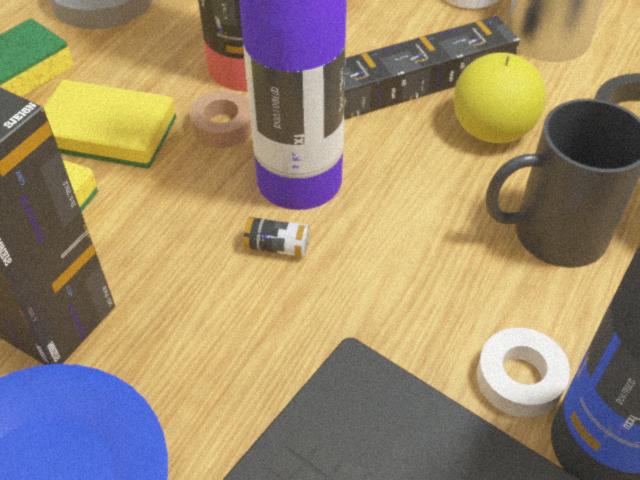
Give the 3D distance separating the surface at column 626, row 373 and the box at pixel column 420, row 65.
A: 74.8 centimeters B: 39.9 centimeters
B
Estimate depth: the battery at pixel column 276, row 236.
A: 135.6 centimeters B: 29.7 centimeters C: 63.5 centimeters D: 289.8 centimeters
C
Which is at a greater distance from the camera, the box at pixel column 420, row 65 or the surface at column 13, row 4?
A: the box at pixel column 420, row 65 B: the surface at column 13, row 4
B
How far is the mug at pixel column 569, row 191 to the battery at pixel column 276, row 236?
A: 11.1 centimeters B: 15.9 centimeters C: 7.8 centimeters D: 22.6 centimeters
D
